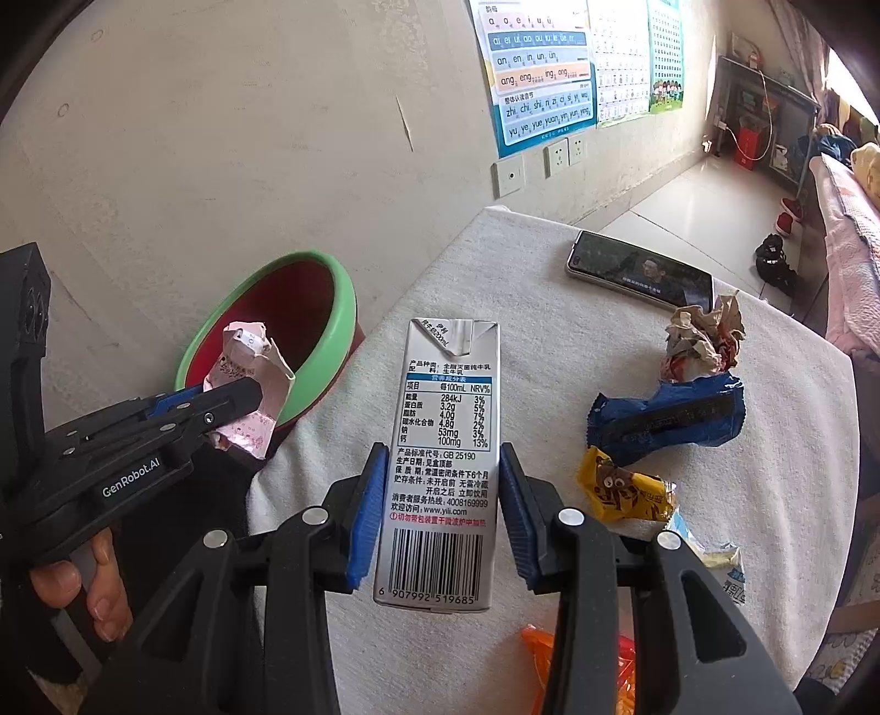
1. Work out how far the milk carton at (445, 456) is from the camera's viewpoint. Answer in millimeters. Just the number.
110
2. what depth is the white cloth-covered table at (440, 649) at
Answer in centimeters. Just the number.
16.7
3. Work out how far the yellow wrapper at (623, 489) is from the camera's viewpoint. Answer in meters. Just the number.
0.177
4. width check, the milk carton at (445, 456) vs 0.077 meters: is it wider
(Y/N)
N
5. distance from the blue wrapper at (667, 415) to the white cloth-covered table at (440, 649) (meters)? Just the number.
0.211
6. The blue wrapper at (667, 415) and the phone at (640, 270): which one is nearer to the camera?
blue wrapper
